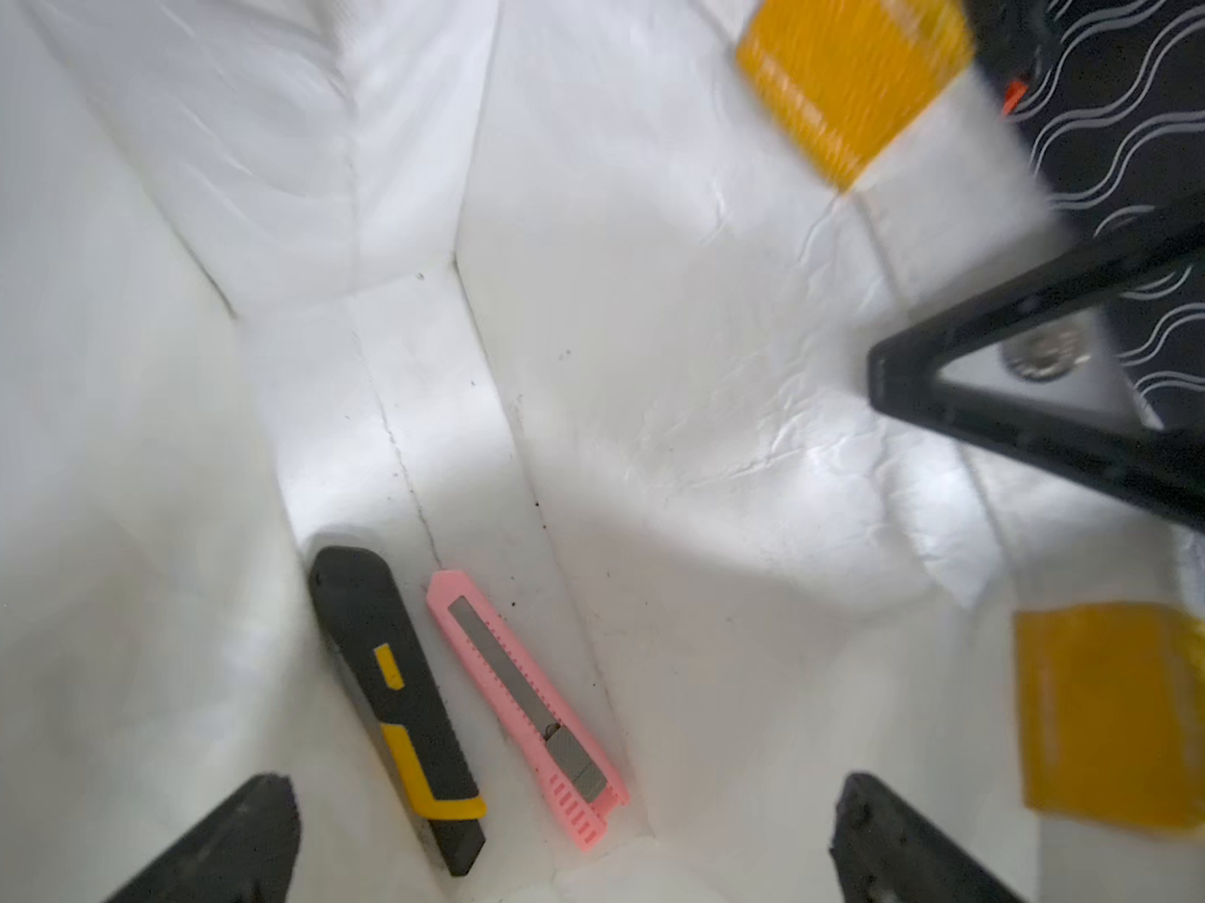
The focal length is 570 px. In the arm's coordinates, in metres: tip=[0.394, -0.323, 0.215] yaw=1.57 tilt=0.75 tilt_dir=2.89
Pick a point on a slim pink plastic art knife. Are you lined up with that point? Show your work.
Slim pink plastic art knife: pixel (526, 711)
Going straight down, the gripper lands at: (480, 705)
Gap right in the picture ≈ 0.022 m
Gap up in the picture ≈ -0.002 m
Picture right, in the arm's axes = (cos(yaw), sin(yaw)) = (cos(1.57), sin(1.57)) = (0.001, 1.000)
Picture up, in the arm's axes = (-sin(yaw), cos(yaw)) = (-1.000, 0.001)
Move = gap right × picture right + gap up × picture up = 0.022 × (0.001, 1.000) + (-0.002) × (-1.000, 0.001) = (0.002, 0.022) m
Goal = tip + move = (0.394, -0.323) + (0.002, 0.022) = (0.396, -0.301) m
Distance to move = √(0.002² + 0.022²) = 0.022 m
Lined up (within 0.02 m)? 0.022 ≥ 0.02, so no
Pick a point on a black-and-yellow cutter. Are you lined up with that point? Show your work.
Black-and-yellow cutter: pixel (398, 693)
Going straight down, the gripper lands at: (480, 705)
Gap right in the picture ≈ -0.039 m
Gap up in the picture ≈ 0.007 m
Picture right, in the arm's axes = (cos(yaw), sin(yaw)) = (cos(1.57), sin(1.57)) = (0.001, 1.000)
Picture up, in the arm's axes = (-sin(yaw), cos(yaw)) = (-1.000, 0.001)
Move = gap right × picture right + gap up × picture up = -0.039 × (0.001, 1.000) + 0.007 × (-1.000, 0.001) = (-0.007, -0.039) m
Goal = tip + move = (0.394, -0.323) + (-0.007, -0.039) = (0.387, -0.362) m
Distance to move = √((-0.007)² + (-0.039)²) = 0.040 m
Lined up (within 0.02 m)? 0.040 ≥ 0.02, so no
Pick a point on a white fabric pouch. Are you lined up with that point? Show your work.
White fabric pouch: pixel (646, 266)
Going straight down, the gripper lands at: (480, 705)
Gap right in the picture ≈ 0.039 m
Gap up in the picture ≈ 0.142 m
Picture right, in the arm's axes = (cos(yaw), sin(yaw)) = (cos(1.57), sin(1.57)) = (0.001, 1.000)
Picture up, in the arm's axes = (-sin(yaw), cos(yaw)) = (-1.000, 0.001)
Move = gap right × picture right + gap up × picture up = 0.039 × (0.001, 1.000) + 0.142 × (-1.000, 0.001) = (-0.142, 0.039) m
Goal = tip + move = (0.394, -0.323) + (-0.142, 0.039) = (0.252, -0.284) m
Distance to move = √((-0.142)² + 0.039²) = 0.147 m
Lined up (within 0.02 m)? 0.147 ≥ 0.02, so no
